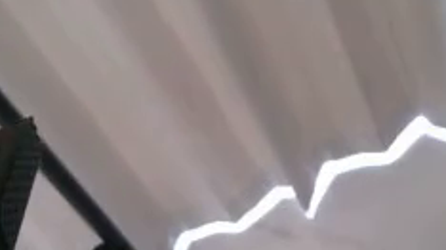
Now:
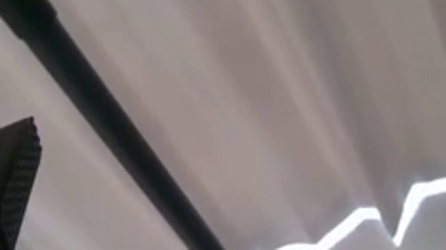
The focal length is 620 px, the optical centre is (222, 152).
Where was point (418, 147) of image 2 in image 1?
[322, 123]
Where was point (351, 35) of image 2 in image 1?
[252, 18]
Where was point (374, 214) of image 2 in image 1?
[290, 193]
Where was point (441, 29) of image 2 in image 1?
[334, 15]
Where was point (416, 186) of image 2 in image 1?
[327, 164]
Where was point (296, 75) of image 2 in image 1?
[204, 54]
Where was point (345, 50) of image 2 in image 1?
[248, 32]
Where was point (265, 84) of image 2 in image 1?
[176, 62]
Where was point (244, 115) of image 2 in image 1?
[159, 90]
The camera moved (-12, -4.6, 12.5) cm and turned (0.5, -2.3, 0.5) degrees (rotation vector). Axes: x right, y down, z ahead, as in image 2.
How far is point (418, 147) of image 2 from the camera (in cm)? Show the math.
In image 1: (322, 123)
Lens distortion: small
Without the rotation = (322, 123) rotated by (-0.5, 2.3, -0.5) degrees = (347, 127)
Shift in x = 347 - 418 = -71 px
Pixels from centre = 347 - 222 = 125 px
Depth = (focal length * move right - pixels from centre * move ahead) / shift = (620 * (-12) - 125 * 12.5) / (-71) = (-7440 - 1562.5) / (-71) = -9002.5 / (-71) = 126.8 cm
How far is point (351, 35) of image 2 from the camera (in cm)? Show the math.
In image 1: (252, 18)
Lens distortion: small
Without the rotation = (252, 18) rotated by (-0.5, 2.3, -0.5) degrees = (276, 23)
Shift in x = 276 - 351 = -75 px
Pixels from centre = 276 - 222 = 54 px
Depth = (focal length * move right - pixels from centre * move ahead) / shift = (620 * (-12) - 54 * 12.5) / (-75) = (-7440 - 675) / (-75) = -8115 / (-75) = 108.2 cm
